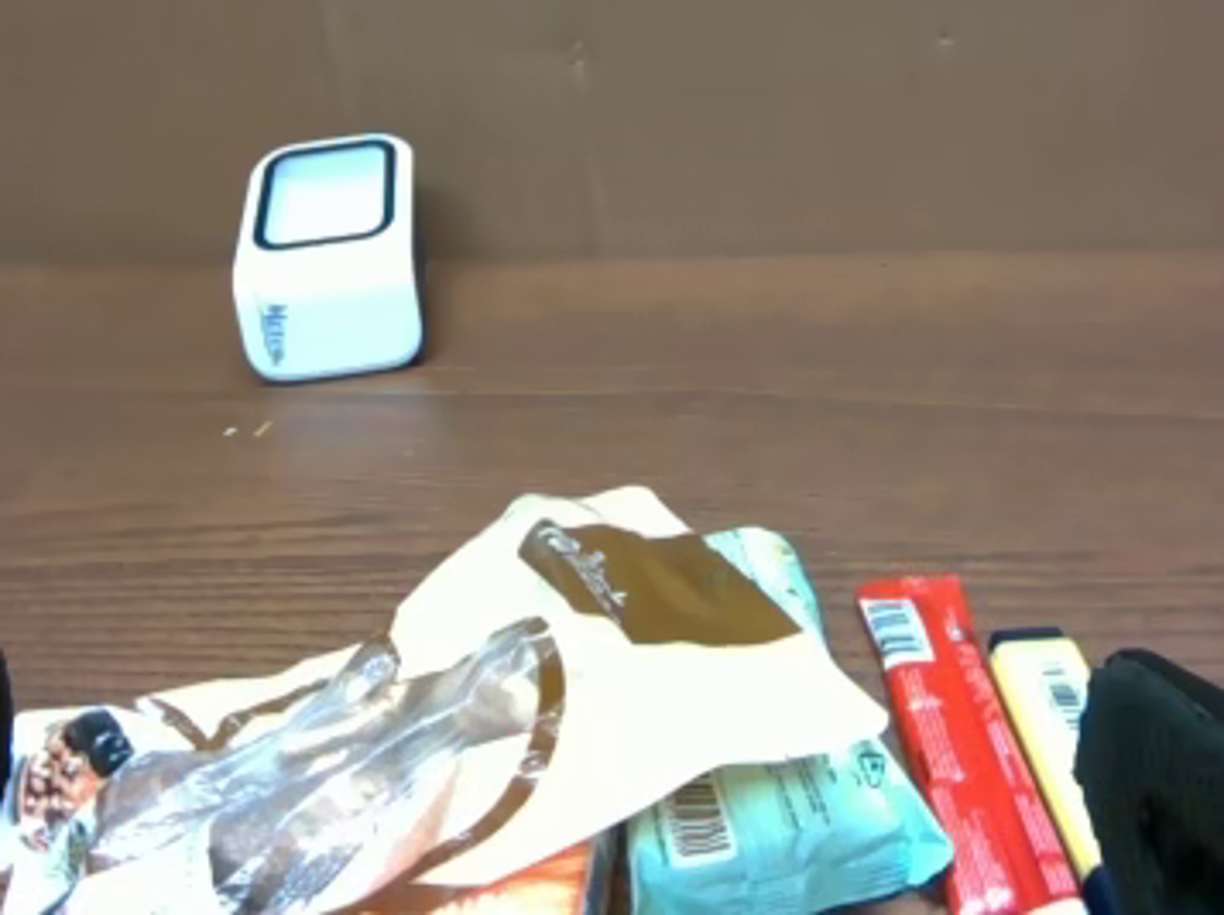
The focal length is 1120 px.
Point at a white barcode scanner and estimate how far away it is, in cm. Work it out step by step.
Pixel: (330, 313)
Opposite edges: (236, 263), (414, 254)
Size in the image = √((414 − 236)² + (263 − 254)²) = 178 px
Actual size ≈ 8.9 cm
Distance = focal length × actual size / size in the image = 1120 × 8.9 / 178 = 56.0 cm
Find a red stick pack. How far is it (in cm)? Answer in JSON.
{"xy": [968, 772], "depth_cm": 29.0}
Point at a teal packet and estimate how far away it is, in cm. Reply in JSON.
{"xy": [804, 834], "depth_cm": 26.6}
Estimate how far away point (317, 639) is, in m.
0.386
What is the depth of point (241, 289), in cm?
54.5
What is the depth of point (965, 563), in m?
0.379
